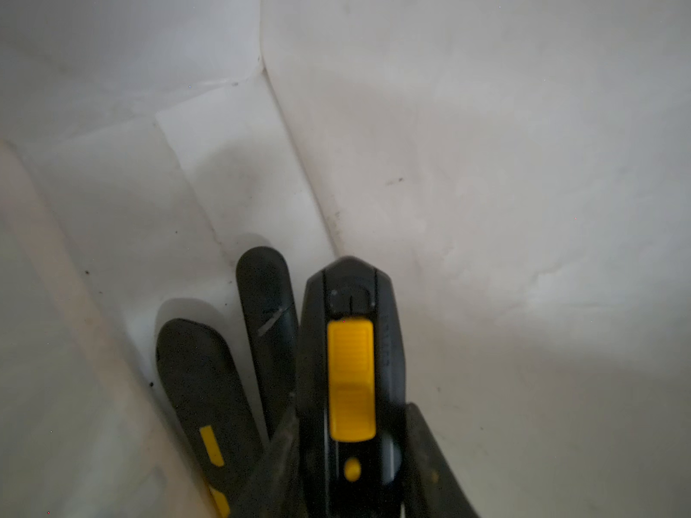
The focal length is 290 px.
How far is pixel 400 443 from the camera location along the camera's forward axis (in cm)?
7.8

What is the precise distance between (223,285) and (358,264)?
0.109m

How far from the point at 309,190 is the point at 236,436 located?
0.131 metres

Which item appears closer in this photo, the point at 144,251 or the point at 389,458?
the point at 389,458

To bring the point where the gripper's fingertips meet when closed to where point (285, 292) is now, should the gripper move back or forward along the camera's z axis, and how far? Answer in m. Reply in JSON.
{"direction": "forward", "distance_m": 0.061}

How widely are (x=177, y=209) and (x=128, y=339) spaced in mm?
70

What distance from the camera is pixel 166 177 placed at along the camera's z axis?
15.8cm

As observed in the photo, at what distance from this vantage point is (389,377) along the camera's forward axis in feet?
0.256

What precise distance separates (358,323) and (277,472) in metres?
0.037

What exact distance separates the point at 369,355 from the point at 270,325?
0.088 meters

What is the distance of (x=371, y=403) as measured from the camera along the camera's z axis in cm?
7.6

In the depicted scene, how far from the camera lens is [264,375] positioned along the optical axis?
0.506ft

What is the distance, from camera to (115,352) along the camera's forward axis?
6.09 inches

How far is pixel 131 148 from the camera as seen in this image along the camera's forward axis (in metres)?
0.154

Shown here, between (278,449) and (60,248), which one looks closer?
(278,449)

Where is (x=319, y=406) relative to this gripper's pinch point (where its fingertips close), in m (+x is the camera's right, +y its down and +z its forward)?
(-0.007, -0.013, -0.020)

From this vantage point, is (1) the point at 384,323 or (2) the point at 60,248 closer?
(1) the point at 384,323

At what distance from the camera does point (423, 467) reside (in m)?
0.070

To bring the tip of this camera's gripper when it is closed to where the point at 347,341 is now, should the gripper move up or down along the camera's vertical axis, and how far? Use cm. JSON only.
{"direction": "up", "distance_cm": 2.8}

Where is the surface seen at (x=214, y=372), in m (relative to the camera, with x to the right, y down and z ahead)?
(-0.068, 0.055, 0.152)

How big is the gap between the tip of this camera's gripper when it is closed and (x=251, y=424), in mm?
89

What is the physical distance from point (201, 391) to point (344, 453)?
0.106 meters

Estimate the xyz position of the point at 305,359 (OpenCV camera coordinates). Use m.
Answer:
(-0.011, 0.026, 0.081)

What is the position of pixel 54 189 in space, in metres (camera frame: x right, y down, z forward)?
(-0.147, -0.033, 0.147)

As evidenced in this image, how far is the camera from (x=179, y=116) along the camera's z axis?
0.518ft
